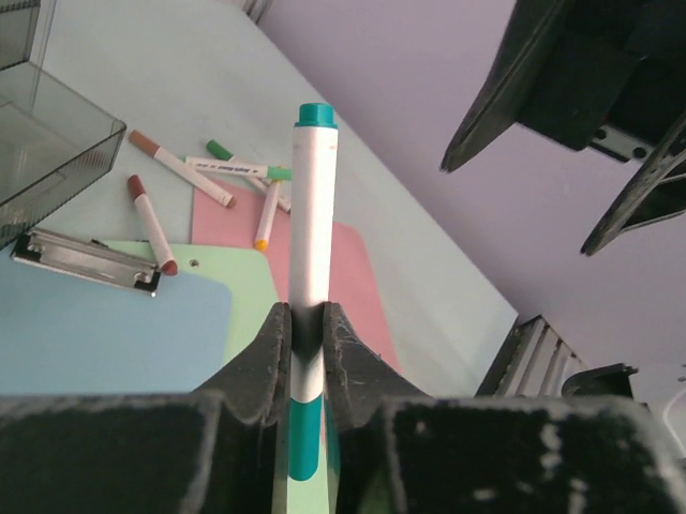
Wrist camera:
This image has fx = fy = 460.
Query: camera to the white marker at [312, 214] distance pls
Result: Its depth is about 13.5 cm.
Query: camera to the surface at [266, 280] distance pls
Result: Its depth is about 41.9 cm.
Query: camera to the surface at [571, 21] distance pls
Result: Its depth is about 22.2 cm.
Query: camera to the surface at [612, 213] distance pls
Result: Its depth is about 17.7 cm.
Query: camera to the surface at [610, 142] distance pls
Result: Its depth is about 23.7 cm.
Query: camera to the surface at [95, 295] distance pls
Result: Its depth is about 31.8 cm.
